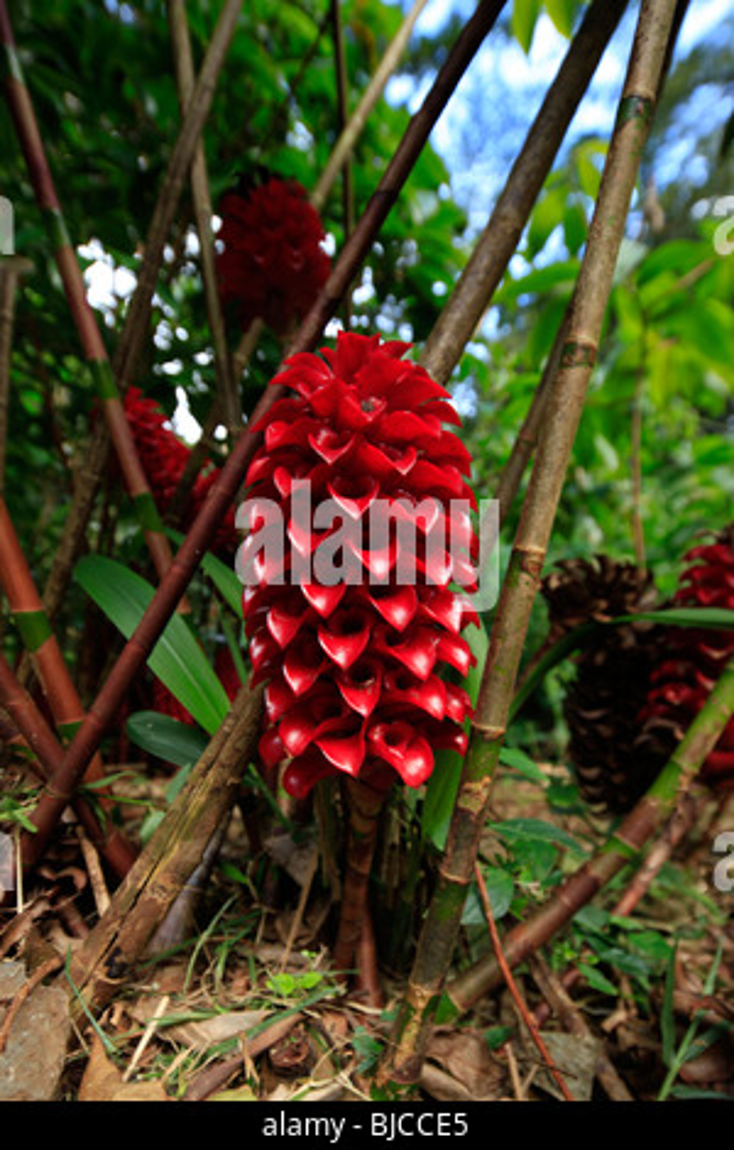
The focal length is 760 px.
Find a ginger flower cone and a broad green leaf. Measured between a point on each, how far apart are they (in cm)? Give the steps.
Ginger flower cone: pixel (360, 583), depth ≈ 27.6 cm
Broad green leaf: pixel (451, 759), depth ≈ 34.2 cm
Offset across the image ≈ 8.9 cm
Depth offset = 34.2 - 27.6 = 6.6 cm
Straight-line distance = √(offset across the image² + depth offset²) = √(8.9² + 6.6²) = 11.1 cm
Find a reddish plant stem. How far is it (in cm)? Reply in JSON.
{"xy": [515, 989], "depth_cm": 31.8}
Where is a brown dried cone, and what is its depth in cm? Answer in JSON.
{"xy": [605, 676], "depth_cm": 52.0}
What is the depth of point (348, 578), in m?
0.28
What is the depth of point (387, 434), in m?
0.29
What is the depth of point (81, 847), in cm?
35.7
